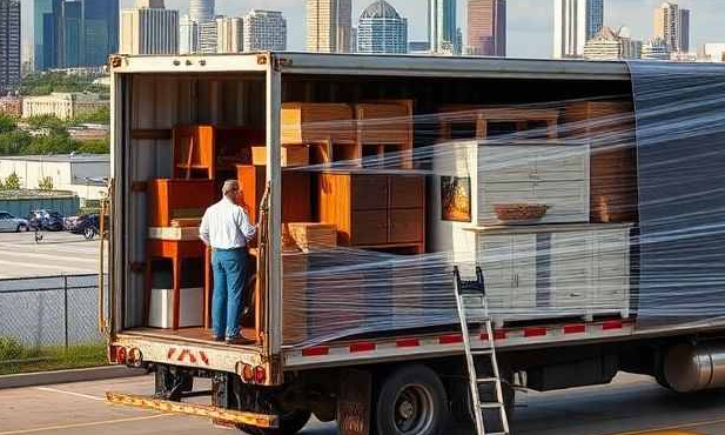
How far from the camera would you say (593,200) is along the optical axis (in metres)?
16.2

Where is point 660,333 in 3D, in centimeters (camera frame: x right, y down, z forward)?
(291, 113, 1654)

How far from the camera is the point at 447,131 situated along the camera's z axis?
15.3 metres

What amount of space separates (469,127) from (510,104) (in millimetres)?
1566

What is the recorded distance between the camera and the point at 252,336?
1454 cm

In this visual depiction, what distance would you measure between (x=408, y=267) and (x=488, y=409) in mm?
1956

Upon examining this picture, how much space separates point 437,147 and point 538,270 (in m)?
1.52

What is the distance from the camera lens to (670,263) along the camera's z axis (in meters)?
16.6

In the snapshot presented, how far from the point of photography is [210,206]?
15.1 meters

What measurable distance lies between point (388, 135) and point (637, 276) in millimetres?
3118

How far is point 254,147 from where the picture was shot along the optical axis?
14764 mm

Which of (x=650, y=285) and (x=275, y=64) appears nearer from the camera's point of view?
(x=275, y=64)

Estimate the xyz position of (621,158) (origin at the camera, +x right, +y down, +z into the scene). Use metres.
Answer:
(2.50, -0.57, 16.39)

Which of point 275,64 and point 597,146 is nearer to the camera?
point 275,64

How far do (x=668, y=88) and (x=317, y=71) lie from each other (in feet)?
14.4

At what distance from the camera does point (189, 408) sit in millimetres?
14347

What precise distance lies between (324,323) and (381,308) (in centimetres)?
67

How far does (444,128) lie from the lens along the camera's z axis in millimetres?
15282

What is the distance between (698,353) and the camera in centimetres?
1723

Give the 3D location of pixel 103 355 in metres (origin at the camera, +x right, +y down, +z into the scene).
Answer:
(-3.38, 1.80, 22.14)
